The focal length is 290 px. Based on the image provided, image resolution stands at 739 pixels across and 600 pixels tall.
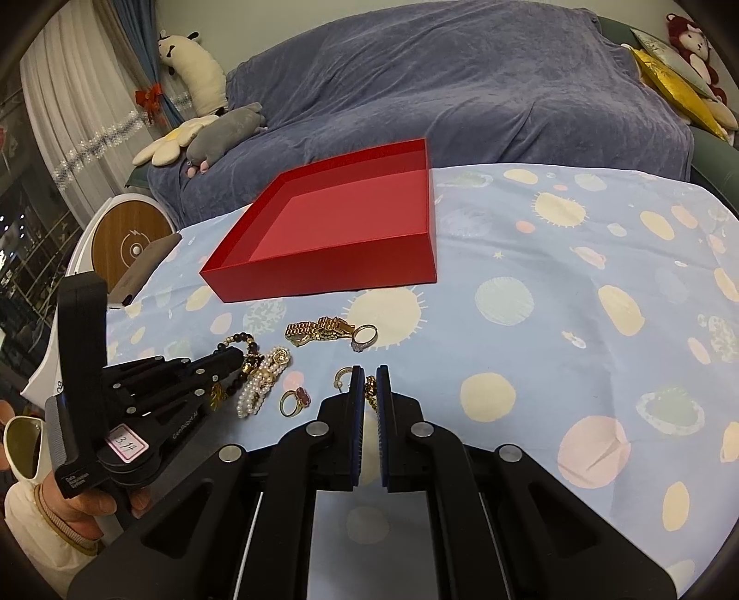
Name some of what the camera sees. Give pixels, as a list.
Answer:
- gold rope chain (371, 393)

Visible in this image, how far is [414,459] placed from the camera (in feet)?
0.233

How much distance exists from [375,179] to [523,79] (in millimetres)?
880

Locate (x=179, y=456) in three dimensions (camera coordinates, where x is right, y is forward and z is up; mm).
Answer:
(-162, 175, -134)

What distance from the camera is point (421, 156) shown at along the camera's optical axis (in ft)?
1.201

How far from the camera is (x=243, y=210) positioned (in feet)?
1.547

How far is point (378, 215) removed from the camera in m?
0.326

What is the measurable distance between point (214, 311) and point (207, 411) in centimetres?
18.2

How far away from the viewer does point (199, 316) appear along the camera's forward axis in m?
0.297

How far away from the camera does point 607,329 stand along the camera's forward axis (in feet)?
0.496

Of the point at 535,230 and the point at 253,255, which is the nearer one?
the point at 535,230

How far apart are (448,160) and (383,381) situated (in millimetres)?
762

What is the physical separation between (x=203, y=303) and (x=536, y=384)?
0.355 meters

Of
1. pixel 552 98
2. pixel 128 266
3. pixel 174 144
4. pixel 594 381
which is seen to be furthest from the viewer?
pixel 174 144

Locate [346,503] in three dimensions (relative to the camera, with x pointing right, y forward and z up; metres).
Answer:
(-0.014, 0.133, -0.117)

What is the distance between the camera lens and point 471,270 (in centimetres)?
23.0

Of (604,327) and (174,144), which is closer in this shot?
(604,327)

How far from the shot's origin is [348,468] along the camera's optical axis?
68 millimetres
